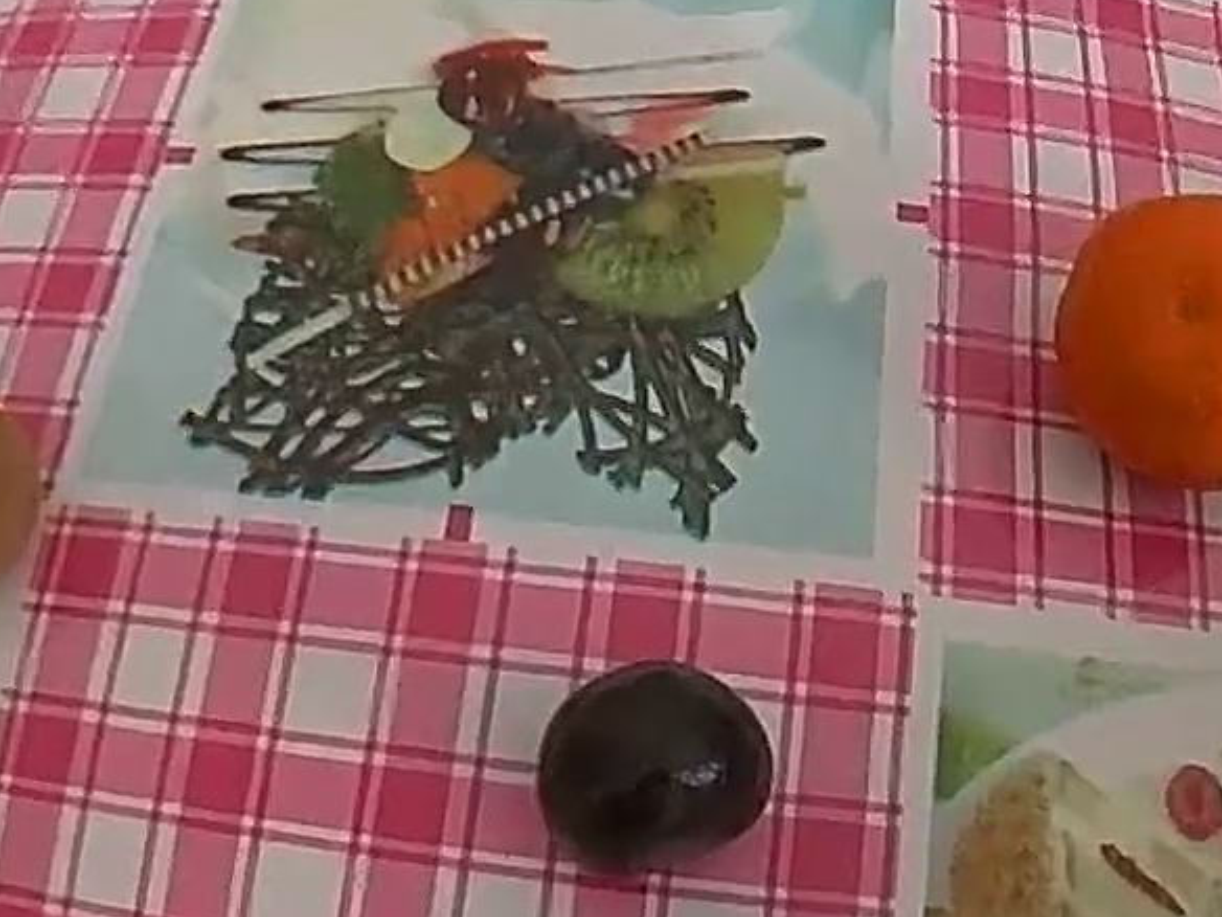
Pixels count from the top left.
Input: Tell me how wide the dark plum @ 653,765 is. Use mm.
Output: 27
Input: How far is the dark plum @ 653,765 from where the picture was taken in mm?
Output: 140
